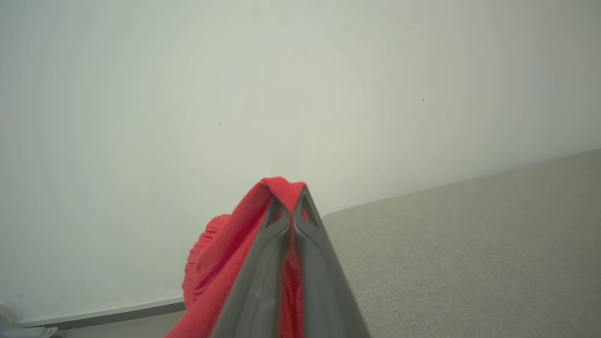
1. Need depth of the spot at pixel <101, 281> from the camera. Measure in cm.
~79.5 cm.
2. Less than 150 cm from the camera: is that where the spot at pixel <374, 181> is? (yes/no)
Yes.
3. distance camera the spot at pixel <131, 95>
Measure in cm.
~58.6 cm.
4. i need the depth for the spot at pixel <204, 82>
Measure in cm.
~58.3 cm.
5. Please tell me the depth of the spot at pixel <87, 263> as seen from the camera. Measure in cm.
~76.5 cm.
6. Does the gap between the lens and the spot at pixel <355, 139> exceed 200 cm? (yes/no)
No.
